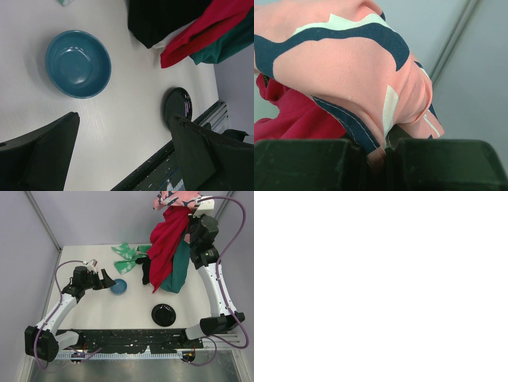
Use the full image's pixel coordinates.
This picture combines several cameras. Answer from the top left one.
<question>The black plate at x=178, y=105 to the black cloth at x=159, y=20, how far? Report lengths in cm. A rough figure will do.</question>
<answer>About 27 cm, straight-line.</answer>
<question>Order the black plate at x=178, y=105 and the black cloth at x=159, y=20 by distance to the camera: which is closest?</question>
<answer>Going with the black cloth.</answer>
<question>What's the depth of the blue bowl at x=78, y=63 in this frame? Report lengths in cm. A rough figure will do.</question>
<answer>Roughly 30 cm.</answer>
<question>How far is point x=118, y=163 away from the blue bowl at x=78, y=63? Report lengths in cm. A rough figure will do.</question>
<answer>roughly 24 cm</answer>
